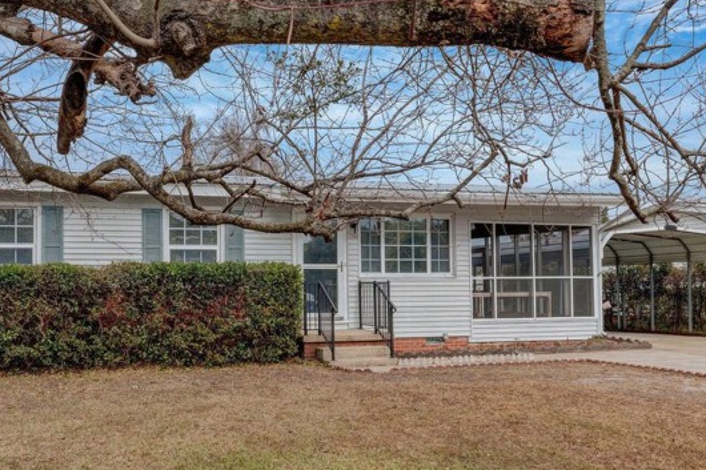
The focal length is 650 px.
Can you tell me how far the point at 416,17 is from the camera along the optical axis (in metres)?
2.39

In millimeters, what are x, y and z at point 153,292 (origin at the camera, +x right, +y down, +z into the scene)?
(-3038, 874, 9557)

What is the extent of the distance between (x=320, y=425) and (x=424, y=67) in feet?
11.5

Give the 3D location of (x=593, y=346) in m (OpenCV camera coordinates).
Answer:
(4.66, 2.21, 13.30)

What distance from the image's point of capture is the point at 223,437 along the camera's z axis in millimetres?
5586

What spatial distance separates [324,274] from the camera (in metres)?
12.1

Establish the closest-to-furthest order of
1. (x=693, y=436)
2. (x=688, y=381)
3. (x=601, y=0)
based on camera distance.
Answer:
1. (x=601, y=0)
2. (x=693, y=436)
3. (x=688, y=381)

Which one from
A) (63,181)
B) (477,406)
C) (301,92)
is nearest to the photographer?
(63,181)

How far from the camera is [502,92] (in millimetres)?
4347

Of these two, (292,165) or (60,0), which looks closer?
(60,0)

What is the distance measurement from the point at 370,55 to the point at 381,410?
4.02 metres

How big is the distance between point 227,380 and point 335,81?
16.4 ft

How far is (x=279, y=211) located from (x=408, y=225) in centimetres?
259

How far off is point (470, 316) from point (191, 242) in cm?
564

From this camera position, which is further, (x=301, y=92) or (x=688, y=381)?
(x=688, y=381)

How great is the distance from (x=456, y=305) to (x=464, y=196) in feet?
6.99

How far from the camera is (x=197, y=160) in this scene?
24.3ft

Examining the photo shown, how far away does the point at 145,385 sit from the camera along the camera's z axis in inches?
320

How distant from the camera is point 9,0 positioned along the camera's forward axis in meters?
2.36

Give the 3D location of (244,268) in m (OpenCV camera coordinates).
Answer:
(-1.74, 0.53, 10.16)

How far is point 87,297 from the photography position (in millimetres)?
9208

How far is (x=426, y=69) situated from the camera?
4.34 m

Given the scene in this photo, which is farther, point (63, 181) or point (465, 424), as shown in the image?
point (465, 424)
